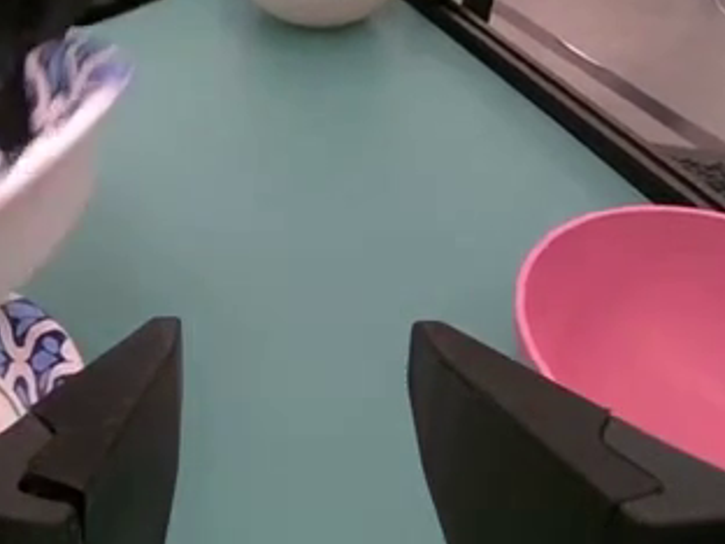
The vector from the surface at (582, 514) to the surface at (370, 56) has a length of 21.9 inches.
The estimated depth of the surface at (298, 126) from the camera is 20.1 inches.
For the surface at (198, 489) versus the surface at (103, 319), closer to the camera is the surface at (198, 489).
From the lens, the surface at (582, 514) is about 2.7 inches away.
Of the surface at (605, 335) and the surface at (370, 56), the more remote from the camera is the surface at (370, 56).
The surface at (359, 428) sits 13.0 inches from the camera.
